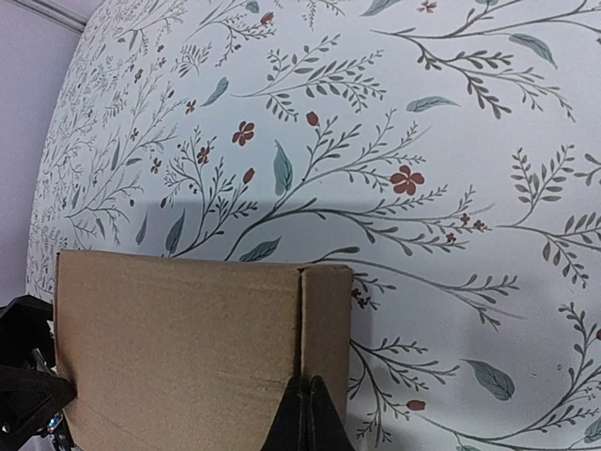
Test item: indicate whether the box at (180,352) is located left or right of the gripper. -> left
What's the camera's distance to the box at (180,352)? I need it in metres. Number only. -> 0.114
